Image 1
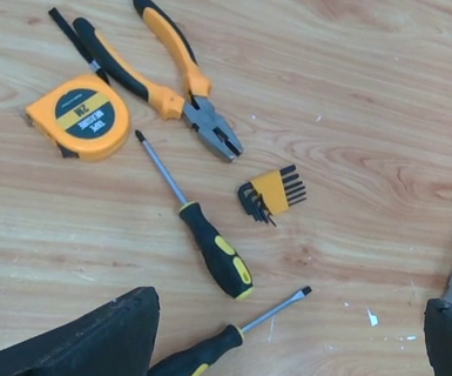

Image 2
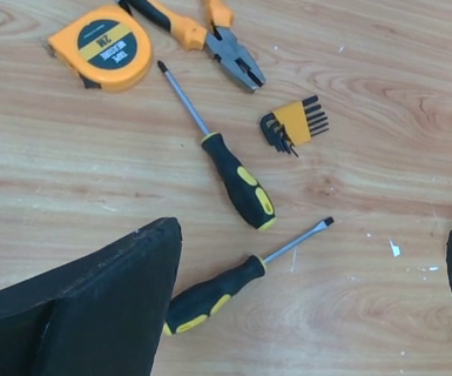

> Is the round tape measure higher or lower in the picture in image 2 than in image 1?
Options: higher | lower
higher
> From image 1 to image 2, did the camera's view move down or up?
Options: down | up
down
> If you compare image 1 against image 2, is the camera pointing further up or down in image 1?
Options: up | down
up
